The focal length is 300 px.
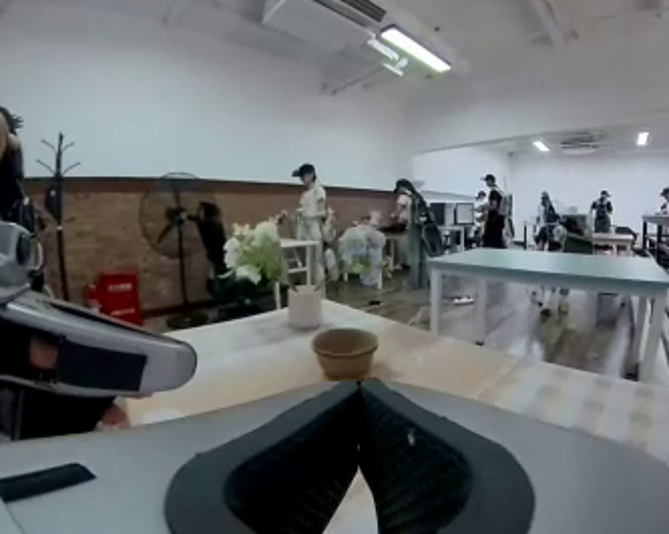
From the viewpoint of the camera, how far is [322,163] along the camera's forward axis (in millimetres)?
3839

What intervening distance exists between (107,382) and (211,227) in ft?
7.996

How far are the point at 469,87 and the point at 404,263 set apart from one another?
10.068 ft

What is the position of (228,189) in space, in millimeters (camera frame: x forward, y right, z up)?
(3157, -1167, 824)

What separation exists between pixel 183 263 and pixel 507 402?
303.5 centimetres

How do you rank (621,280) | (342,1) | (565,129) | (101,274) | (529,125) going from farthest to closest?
(529,125) → (565,129) → (101,274) → (342,1) → (621,280)

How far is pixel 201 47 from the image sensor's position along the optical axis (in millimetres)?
2639

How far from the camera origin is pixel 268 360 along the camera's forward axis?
1.871ft

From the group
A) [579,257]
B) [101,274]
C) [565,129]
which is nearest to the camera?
[579,257]

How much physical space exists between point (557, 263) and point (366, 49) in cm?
314.1

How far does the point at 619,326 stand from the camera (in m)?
2.035

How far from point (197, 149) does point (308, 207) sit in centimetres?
131.5

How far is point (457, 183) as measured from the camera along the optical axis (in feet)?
16.059

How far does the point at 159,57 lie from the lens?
7.934 feet

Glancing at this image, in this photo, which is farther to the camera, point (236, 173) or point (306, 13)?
point (236, 173)

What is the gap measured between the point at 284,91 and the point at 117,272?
8.991 ft

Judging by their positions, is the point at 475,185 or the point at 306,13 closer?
the point at 306,13

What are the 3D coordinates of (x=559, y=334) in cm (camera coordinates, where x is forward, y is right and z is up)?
(213.3, 184.7, -60.1)

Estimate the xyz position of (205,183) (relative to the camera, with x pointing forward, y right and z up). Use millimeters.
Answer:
(2983, -1352, 848)

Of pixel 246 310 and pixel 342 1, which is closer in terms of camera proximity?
pixel 342 1

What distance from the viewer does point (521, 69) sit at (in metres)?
3.051

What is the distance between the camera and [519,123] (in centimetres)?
332.7

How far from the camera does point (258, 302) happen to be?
10.218ft
